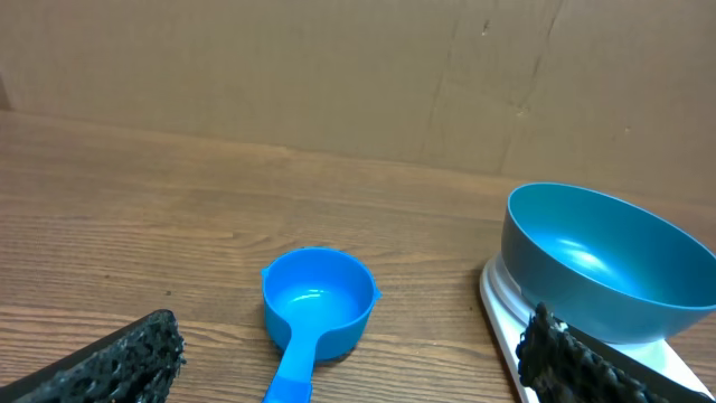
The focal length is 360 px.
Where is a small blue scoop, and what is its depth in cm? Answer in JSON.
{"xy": [321, 294], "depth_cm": 31.8}
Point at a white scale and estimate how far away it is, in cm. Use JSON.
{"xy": [508, 308], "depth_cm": 31.7}
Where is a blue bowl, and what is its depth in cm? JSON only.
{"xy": [618, 270], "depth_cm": 35.5}
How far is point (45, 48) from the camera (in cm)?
53.3
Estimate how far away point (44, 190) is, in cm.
40.7
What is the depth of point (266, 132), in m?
0.606
